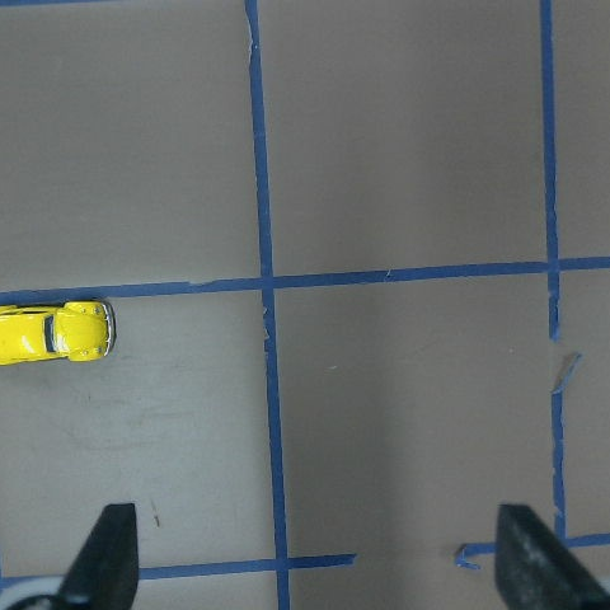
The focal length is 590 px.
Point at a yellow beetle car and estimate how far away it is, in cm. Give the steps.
Location: (75, 331)
Opposite edges: (39, 306), (41, 360)
Span in the image = sqrt((41 - 39)**2 + (360 - 306)**2) = 54 px
Actual span ~ 4.2 cm
Depth = focal length * actual span / span in the image = 590 * 4.2 / 54 = 45.9 cm
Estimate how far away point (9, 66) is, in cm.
47.7
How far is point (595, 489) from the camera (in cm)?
50.9
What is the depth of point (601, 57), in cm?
49.1
